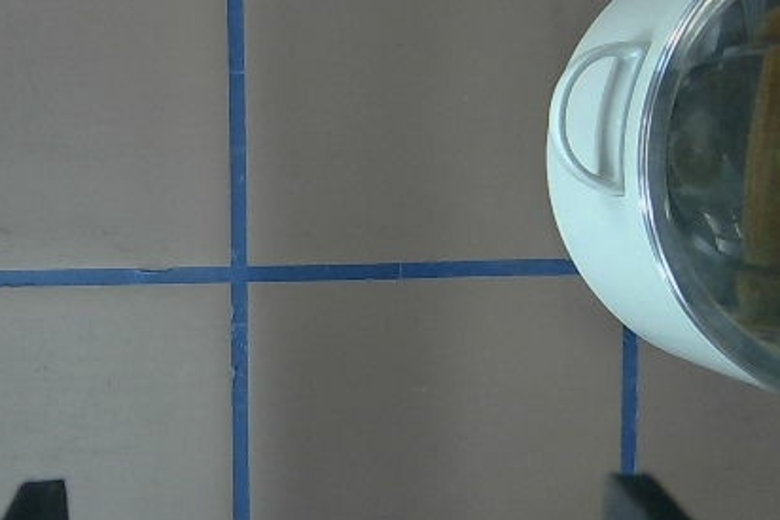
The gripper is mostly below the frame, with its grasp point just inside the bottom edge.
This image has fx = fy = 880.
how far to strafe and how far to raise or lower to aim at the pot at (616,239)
right: 16.3 centimetres, up: 0.0 centimetres
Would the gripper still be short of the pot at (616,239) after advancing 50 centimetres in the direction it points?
no
